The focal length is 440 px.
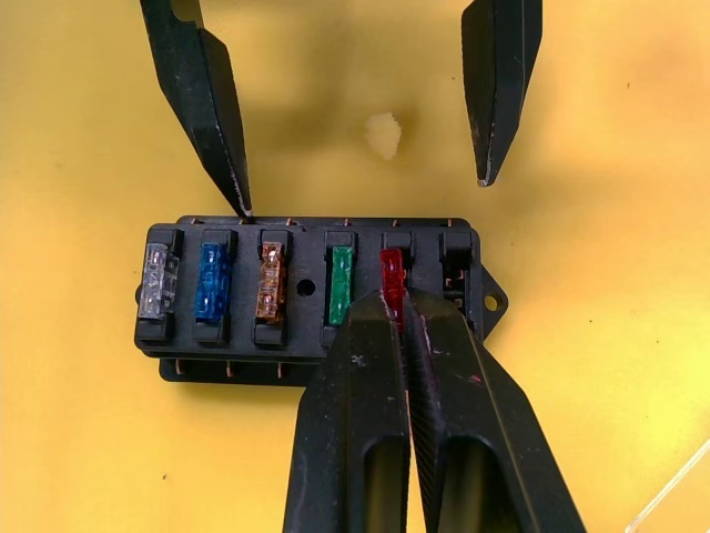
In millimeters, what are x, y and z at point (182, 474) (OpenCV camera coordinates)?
(-53, 68, 135)

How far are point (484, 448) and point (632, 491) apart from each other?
4.39 inches

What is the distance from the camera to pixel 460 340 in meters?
0.07

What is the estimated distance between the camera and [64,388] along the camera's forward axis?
0.465 ft

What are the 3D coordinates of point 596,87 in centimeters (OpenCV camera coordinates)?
(9.0, -6.4, 15.7)

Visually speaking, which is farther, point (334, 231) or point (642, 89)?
point (642, 89)

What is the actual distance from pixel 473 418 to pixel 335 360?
0.02 metres

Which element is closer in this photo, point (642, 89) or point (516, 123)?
point (516, 123)

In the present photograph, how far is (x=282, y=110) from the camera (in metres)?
0.16

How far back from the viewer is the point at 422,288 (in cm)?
11.8

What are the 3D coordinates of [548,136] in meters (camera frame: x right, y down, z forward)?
(0.071, -0.044, 0.154)

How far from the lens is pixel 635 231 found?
0.483 feet

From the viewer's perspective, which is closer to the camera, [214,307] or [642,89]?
[214,307]

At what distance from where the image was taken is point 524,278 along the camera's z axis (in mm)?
144

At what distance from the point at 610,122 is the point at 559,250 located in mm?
53

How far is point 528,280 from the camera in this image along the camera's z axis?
144mm

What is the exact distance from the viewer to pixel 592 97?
156mm

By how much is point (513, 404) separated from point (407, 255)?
0.196ft

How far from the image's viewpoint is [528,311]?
142 mm

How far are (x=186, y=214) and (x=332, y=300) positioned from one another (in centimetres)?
6.8

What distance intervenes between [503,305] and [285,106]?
0.10m
